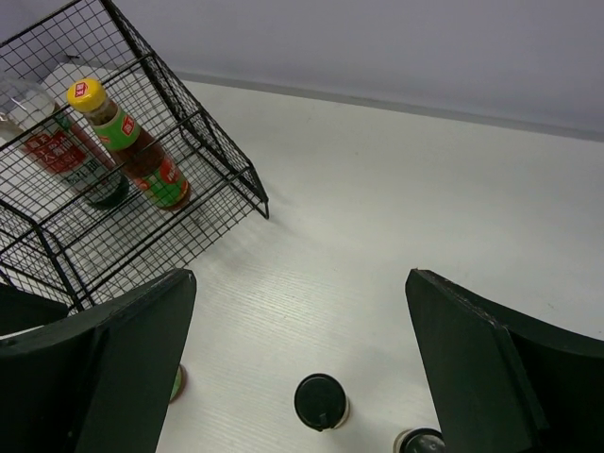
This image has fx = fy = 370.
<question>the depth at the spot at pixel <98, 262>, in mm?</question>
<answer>The spot at pixel <98, 262> sits about 500 millimeters away.</answer>
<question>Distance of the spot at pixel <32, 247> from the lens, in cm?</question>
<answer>The spot at pixel <32, 247> sits about 48 centimeters away.</answer>
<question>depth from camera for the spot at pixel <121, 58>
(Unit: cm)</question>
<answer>73 centimeters, roughly.</answer>
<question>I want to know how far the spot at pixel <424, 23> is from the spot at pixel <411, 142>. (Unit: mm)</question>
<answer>roughly 148 millimeters</answer>
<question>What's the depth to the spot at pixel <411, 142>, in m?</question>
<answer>Depth: 0.52 meters.</answer>
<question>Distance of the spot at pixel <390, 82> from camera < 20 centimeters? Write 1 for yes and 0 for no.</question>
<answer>0</answer>
